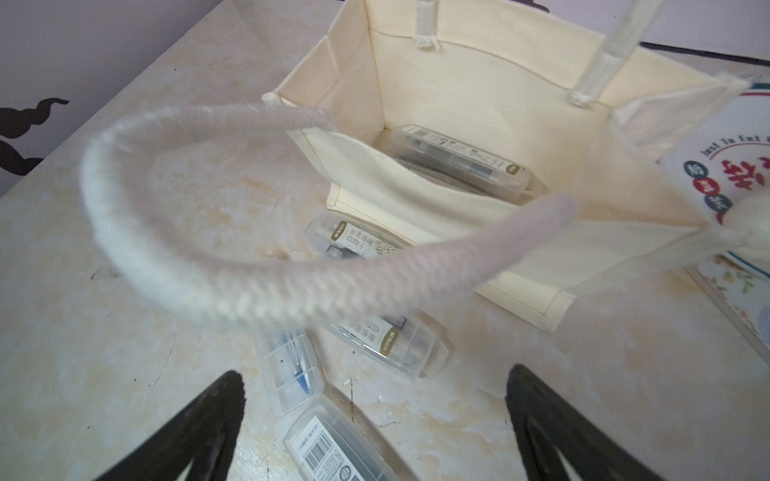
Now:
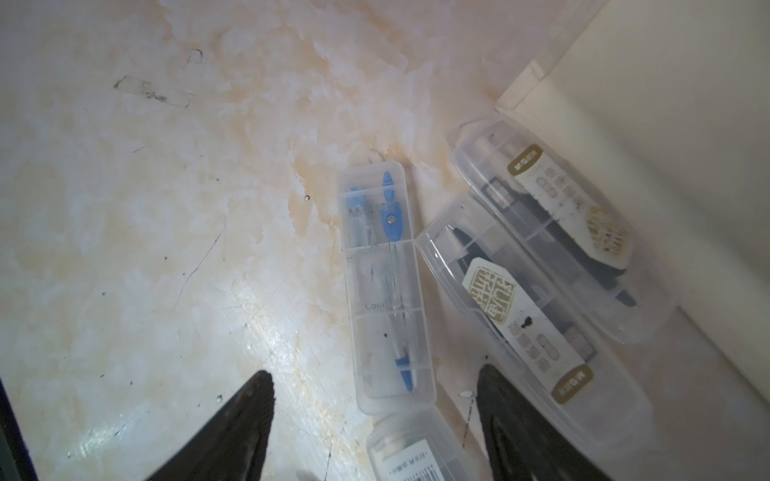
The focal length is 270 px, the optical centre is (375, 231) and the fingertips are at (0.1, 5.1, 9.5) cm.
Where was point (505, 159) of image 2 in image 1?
[330, 233]
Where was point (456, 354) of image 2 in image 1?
[334, 358]
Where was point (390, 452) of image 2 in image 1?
[296, 435]
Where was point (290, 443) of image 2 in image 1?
[240, 475]
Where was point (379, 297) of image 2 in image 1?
[277, 337]
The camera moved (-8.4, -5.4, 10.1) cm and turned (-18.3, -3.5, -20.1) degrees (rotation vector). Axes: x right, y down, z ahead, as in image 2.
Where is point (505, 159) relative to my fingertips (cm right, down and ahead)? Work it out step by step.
Same point in image 1: (330, 233)
Lens distortion: small
With the camera's turn undone = (330, 233) rotated by (18.3, 3.5, 20.1) degrees = (362, 132)
Shift in x = 362 - 505 = -143 px
Pixels from centre = 362 - 375 = -13 px
Depth = (focal length * move right - pixels from centre * move ahead) / shift = (270 * (-8.4) - (-13) * 10.1) / (-143) = (-2268 - (-131.3)) / (-143) = -2136.7 / (-143) = 14.9 cm
Right of the camera: about 7.2 cm
Down from the camera: about -3.8 cm
Offset = (right, down, depth) - fingertips = (7.2, -3.8, 14.9) - (0.1, 5.1, 9.5) = (7.1, -8.9, 5.4) cm
Between the fingers? no
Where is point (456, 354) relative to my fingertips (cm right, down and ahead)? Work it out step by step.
Same point in image 1: (334, 358)
Lens distortion: small
With the camera's turn undone = (334, 358) rotated by (18.3, 3.5, 20.1) degrees = (330, 248)
Shift in x = 330 - 456 = -126 px
Pixels from centre = 330 - 375 = -45 px
Depth = (focal length * move right - pixels from centre * move ahead) / shift = (270 * (-8.4) - (-45) * 10.1) / (-126) = (-2268 - (-454.5)) / (-126) = -1813.5 / (-126) = 14.4 cm
Right of the camera: about 4.4 cm
Down from the camera: about 6.1 cm
Offset = (right, down, depth) - fingertips = (4.4, 6.1, 14.4) - (0.1, 5.1, 9.5) = (4.3, 1.0, 4.9) cm
Between the fingers? no
